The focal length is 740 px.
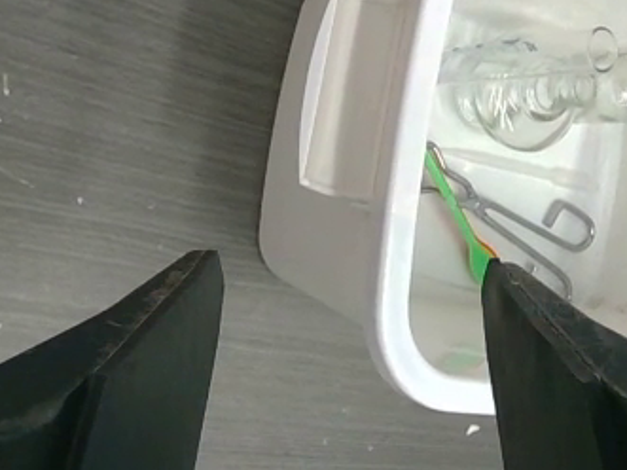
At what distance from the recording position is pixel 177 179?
41.2cm

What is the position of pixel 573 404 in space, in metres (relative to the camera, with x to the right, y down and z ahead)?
(0.031, 0.020, 0.087)

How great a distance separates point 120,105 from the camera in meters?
0.394

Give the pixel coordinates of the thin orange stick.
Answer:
[485,247]

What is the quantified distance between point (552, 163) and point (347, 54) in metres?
0.284

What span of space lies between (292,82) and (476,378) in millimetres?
200

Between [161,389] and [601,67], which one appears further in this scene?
[601,67]

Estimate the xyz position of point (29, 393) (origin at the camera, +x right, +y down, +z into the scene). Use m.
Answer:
(-0.030, 0.017, 0.081)

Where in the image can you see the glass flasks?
[521, 88]

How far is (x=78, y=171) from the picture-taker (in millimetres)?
389

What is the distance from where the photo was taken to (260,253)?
0.438m

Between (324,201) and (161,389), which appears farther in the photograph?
(324,201)

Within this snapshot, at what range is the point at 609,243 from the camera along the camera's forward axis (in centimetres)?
56.0

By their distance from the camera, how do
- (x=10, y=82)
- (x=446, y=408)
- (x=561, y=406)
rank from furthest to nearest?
(x=10, y=82) > (x=446, y=408) > (x=561, y=406)

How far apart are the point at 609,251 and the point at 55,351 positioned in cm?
53.2

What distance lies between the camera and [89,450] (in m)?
0.081

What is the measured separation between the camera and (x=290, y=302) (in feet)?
1.476

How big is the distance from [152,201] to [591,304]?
1.129ft

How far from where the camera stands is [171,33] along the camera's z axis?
1.315ft
